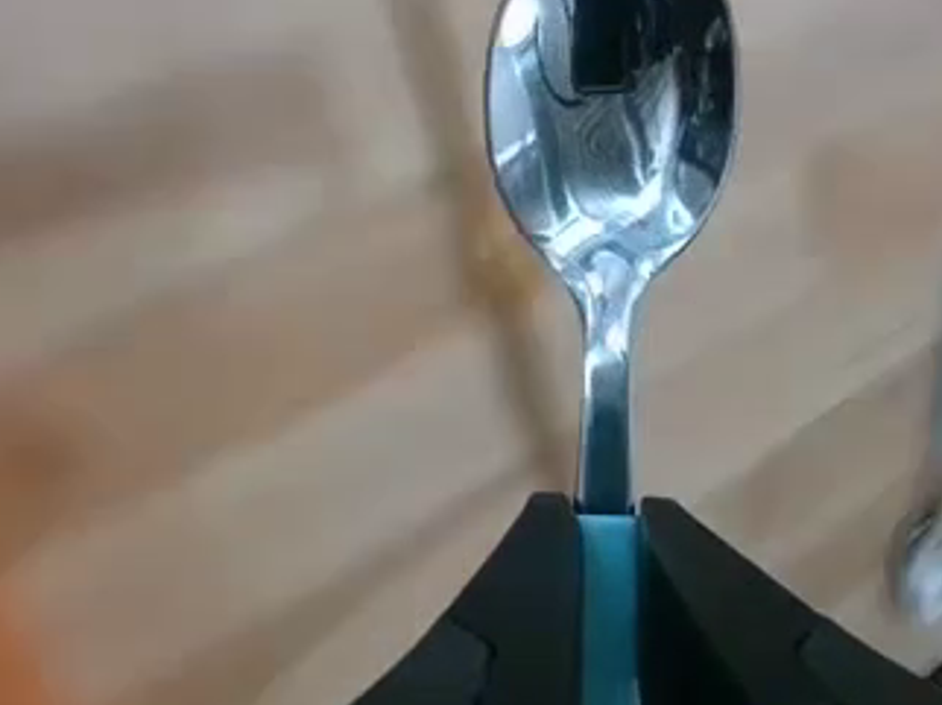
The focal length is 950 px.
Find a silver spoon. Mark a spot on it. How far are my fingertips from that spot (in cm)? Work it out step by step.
Where the fingertips would meet: pixel (605, 537), depth ≈ 11.0 cm
Silver spoon: pixel (609, 89), depth ≈ 10.5 cm
Forward = object depth - fingertip depth = 10.5 - 11.0 = -0.5 cm
Right of the fingertips ≈ 0.0 cm
Down from the fingertips ≈ -5.0 cm
Distance = √(forward² + right² + down²) = √((-0.5)² + 0.0² + (-5.0)²) = 5.0 cm
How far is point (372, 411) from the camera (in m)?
0.257
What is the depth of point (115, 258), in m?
0.218
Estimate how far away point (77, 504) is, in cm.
22.4
